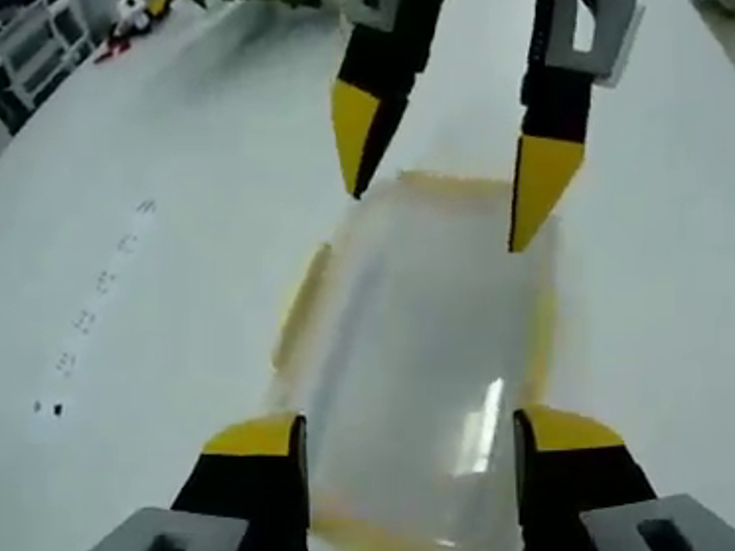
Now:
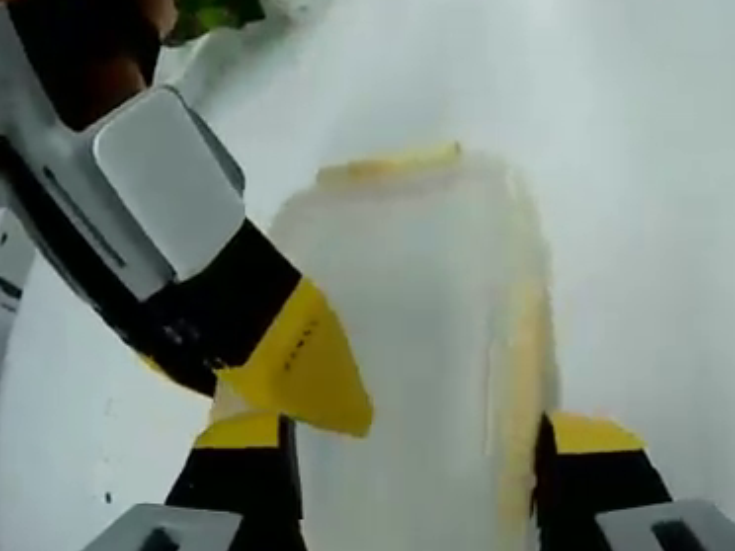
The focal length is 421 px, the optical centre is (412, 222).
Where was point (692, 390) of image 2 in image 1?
[625, 395]
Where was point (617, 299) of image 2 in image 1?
[582, 322]
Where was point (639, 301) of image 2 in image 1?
[597, 327]
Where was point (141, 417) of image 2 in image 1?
[122, 338]
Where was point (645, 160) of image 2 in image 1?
[620, 232]
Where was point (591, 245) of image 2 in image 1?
[570, 281]
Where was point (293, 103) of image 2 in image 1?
hidden
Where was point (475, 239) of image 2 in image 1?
[486, 255]
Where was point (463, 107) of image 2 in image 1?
[490, 151]
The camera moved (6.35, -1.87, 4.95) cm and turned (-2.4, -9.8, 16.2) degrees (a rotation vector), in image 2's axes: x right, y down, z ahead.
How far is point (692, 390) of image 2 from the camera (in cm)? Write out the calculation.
In image 1: (625, 395)
Lens distortion: too large to triangulate
Depth by eye ≈ 13.1 cm
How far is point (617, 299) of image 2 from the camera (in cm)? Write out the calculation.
In image 1: (582, 322)
Lens distortion: too large to triangulate
Depth by eye ≈ 16.5 cm
